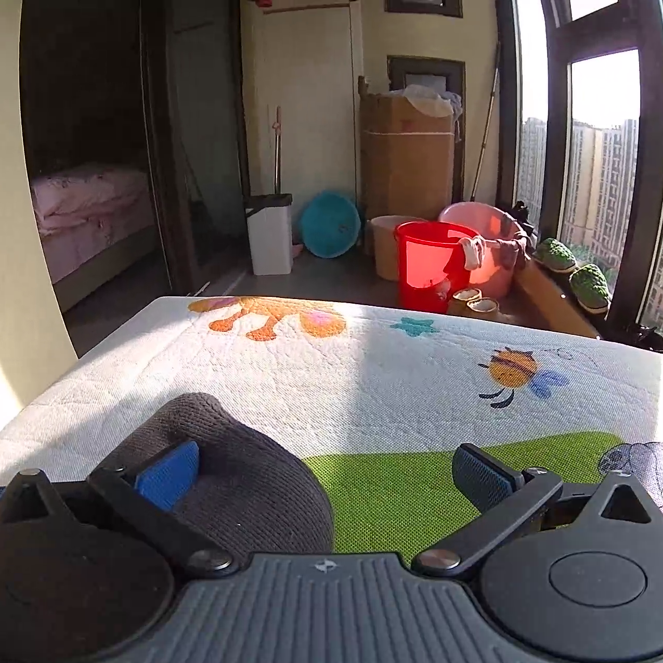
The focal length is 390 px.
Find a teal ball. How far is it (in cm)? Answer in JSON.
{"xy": [330, 224], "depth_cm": 200.2}
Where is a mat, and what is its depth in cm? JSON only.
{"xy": [400, 364], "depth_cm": 29.1}
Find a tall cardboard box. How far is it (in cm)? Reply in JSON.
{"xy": [405, 151], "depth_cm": 165.5}
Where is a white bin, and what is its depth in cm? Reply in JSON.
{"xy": [270, 234], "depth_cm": 177.8}
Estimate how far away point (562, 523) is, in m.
0.078
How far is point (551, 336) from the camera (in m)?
0.314
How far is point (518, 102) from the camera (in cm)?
158.1
